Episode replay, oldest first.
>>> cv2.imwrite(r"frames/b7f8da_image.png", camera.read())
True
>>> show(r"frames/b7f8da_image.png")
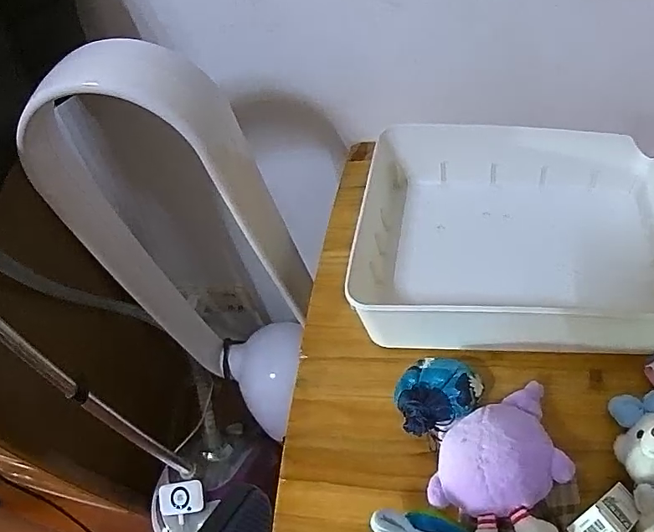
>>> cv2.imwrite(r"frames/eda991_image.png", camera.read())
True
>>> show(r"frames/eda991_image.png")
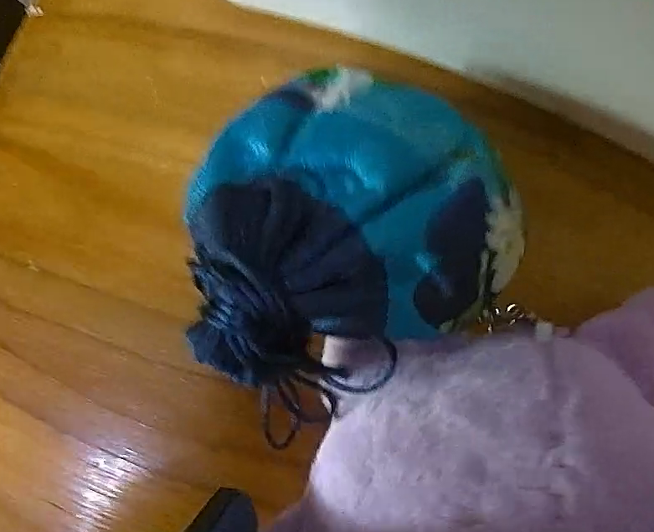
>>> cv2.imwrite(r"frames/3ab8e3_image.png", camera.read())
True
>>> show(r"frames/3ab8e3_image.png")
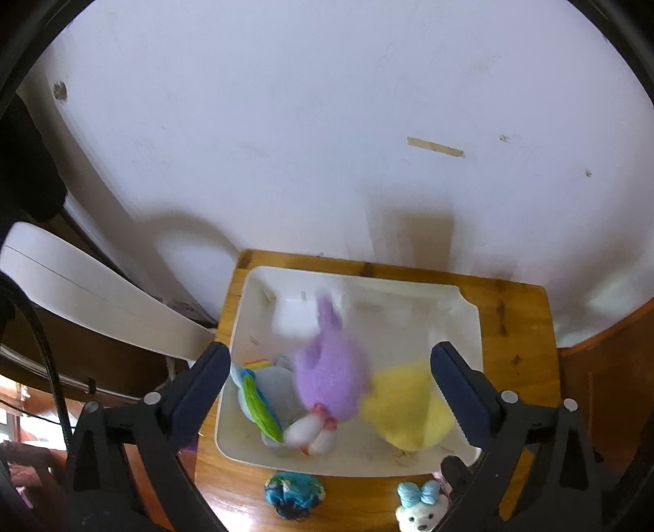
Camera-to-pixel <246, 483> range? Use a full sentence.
Pixel <246, 483> is at a depth of 25.5 cm.
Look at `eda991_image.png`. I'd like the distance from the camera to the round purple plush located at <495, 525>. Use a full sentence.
The image puts the round purple plush located at <495, 525> at a depth of 8.4 cm.
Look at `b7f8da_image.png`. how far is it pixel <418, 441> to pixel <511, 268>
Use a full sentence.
A straight line from pixel <418, 441> to pixel <511, 268> would be 21.0 cm long.
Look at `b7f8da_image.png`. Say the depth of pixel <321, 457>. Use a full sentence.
The distance from the camera to pixel <321, 457> comes out to 44.1 cm.
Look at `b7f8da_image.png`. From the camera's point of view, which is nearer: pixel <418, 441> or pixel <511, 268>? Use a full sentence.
Of pixel <418, 441> and pixel <511, 268>, the lower depth value goes to pixel <418, 441>.
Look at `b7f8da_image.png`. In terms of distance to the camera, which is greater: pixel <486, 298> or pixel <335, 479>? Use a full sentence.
For pixel <486, 298> versus pixel <335, 479>, the deeper object is pixel <486, 298>.
